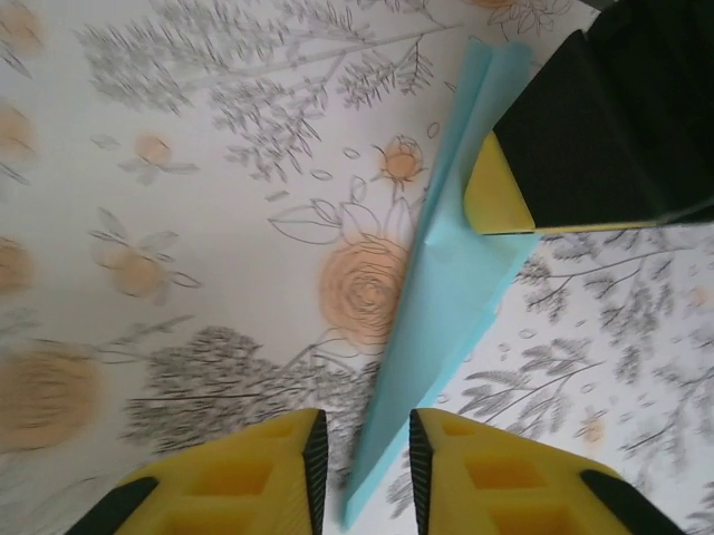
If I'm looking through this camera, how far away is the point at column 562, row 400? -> Depth: 0.178 m.
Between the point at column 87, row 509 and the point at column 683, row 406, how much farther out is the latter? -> I'd say 0.079 m.
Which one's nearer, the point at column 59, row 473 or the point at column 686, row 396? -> The point at column 59, row 473 is nearer.
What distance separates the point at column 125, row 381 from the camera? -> Its depth is about 0.129 m.
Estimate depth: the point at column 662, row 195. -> Depth: 0.115 m.
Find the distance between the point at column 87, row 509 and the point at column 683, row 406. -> Just about 0.239 m.
